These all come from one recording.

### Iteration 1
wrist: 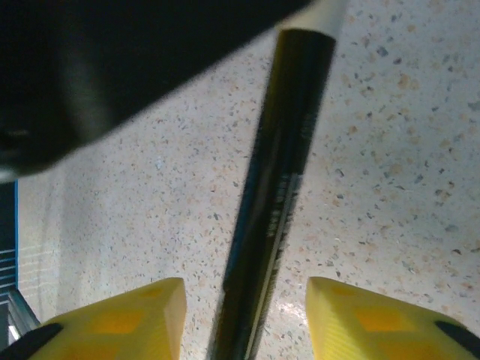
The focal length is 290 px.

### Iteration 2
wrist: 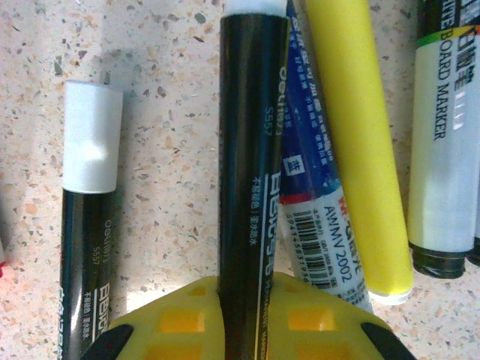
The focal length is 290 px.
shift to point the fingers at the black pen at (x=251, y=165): right: 0 cm and up: 5 cm

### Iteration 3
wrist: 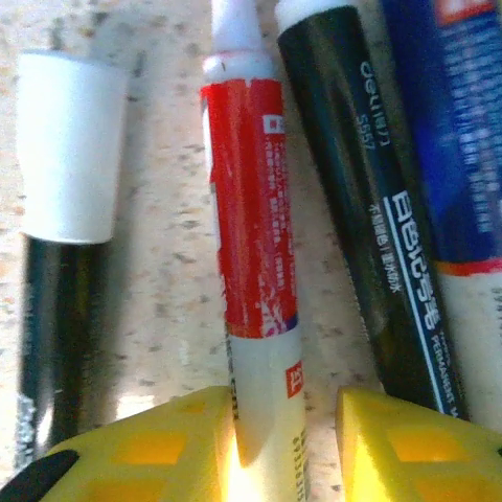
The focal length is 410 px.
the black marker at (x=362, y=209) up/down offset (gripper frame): up: 5 cm
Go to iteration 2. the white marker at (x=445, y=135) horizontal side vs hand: right
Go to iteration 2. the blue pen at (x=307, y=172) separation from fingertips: 4 cm
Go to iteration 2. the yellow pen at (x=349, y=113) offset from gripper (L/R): right: 3 cm
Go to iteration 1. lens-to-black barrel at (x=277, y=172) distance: 7 cm
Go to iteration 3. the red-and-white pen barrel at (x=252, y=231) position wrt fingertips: left: 1 cm, up: 4 cm and back: 0 cm
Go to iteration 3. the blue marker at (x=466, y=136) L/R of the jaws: right
